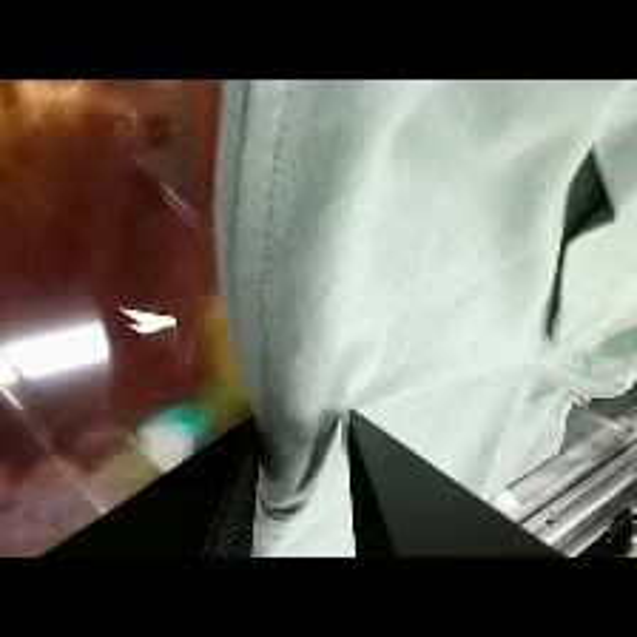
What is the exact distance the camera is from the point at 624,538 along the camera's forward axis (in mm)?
686

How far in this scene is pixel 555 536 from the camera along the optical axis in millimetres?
567

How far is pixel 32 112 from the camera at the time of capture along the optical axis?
3.68 inches

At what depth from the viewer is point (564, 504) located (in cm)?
51.3

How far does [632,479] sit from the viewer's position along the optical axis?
57.7 cm

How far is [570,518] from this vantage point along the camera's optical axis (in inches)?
21.70

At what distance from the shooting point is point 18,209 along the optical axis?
0.101 meters

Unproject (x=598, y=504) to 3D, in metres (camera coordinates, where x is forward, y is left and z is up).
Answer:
(0.579, -0.256, -0.149)

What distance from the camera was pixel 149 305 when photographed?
129 millimetres

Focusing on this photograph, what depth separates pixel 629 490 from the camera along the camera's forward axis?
606 mm
